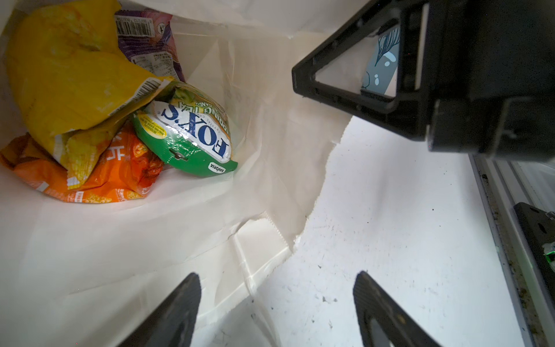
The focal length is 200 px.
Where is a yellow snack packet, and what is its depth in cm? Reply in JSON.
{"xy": [78, 86], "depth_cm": 15.4}
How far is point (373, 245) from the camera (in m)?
0.210
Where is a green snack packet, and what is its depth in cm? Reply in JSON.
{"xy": [182, 128], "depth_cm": 19.3}
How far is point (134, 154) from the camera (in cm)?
19.6
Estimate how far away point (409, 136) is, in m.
0.085
